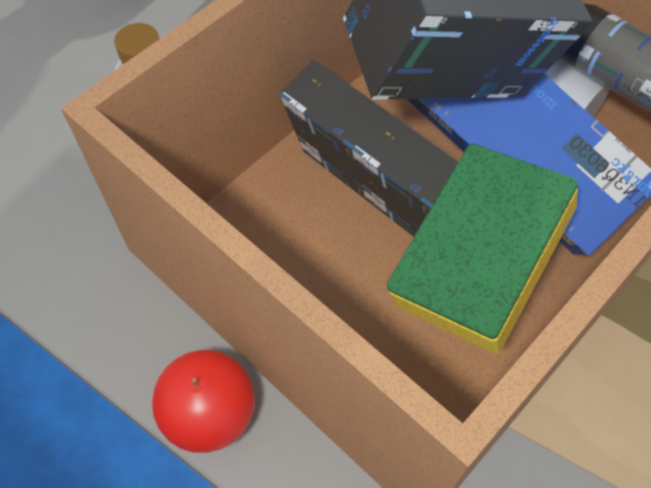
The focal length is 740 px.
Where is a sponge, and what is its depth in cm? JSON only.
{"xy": [484, 246], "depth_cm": 43.4}
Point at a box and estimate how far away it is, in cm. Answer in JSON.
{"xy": [460, 45], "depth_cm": 42.7}
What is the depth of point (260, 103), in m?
0.570
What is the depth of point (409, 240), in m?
0.582
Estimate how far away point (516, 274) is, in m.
0.421
